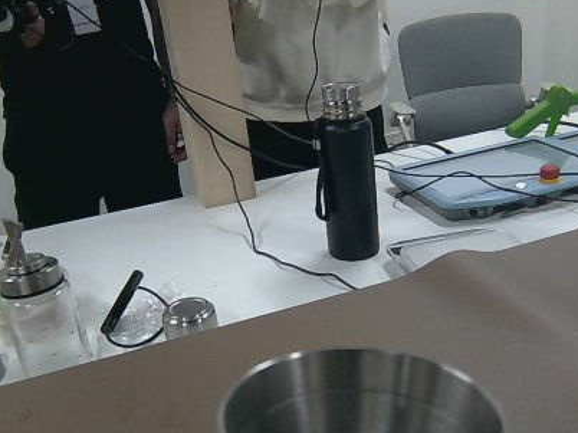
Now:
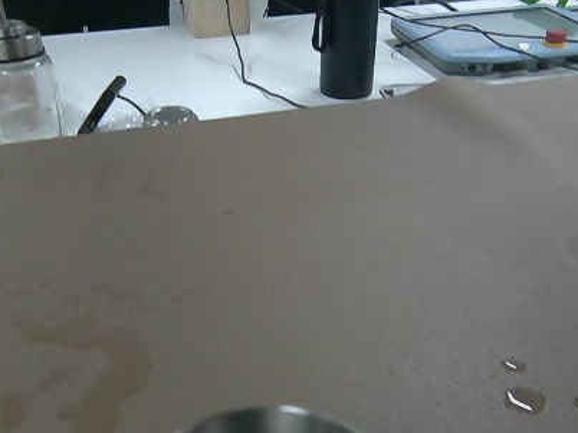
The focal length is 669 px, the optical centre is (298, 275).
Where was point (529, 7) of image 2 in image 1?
[520, 141]
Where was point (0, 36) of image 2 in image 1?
[22, 273]
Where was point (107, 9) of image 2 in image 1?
[121, 183]
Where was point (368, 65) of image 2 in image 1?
[373, 228]
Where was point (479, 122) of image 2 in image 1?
[487, 301]
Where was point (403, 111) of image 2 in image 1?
[414, 295]
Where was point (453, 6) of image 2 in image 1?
[446, 147]
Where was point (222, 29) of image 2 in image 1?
[229, 198]
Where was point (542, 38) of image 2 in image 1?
[537, 174]
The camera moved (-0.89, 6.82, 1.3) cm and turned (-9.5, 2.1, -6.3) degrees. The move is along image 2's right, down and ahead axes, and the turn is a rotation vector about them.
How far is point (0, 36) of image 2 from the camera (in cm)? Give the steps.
In image 1: (22, 273)
Lens distortion: small
Without the rotation = (22, 273) rotated by (9.5, -2.1, 6.3) degrees = (-4, 127)
Disparity in y = 127 - 36 = 91 px
Pixels from centre = 127 - 275 = -148 px
Depth = (focal length · move down - pixels from centre · move ahead) / disparity = (669 · 6.82 - (-148) · 1.3) / 91 = (4562.58 - (-192.4)) / 91 = 4754.98 / 91 = 52.3 cm
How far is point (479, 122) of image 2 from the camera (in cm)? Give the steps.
In image 1: (487, 301)
Lens distortion: small
Without the rotation = (487, 301) rotated by (9.5, -2.1, 6.3) degrees = (464, 209)
Disparity in y = 209 - 122 = 87 px
Pixels from centre = 209 - 275 = -66 px
Depth = (focal length · move down - pixels from centre · move ahead) / disparity = (669 · 6.82 - (-66) · 1.3) / 87 = (4562.58 - (-85.8)) / 87 = 4648.38 / 87 = 53.4 cm
